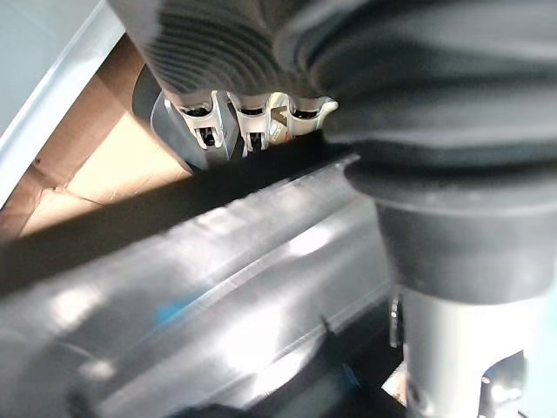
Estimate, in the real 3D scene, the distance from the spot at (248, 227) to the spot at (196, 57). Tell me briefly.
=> About 5.3 cm apart.
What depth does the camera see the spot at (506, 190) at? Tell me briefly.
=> Maybe 5.2 cm.
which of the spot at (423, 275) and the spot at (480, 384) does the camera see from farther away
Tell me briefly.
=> The spot at (480, 384).
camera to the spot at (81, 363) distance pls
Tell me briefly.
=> It's roughly 7.9 cm from the lens.
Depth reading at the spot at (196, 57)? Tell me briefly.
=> Depth: 7.8 cm.
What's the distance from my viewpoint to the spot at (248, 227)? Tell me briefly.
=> The spot at (248, 227) sits about 8.4 cm away.
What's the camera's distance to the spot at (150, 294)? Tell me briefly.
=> 7.6 cm from the camera.
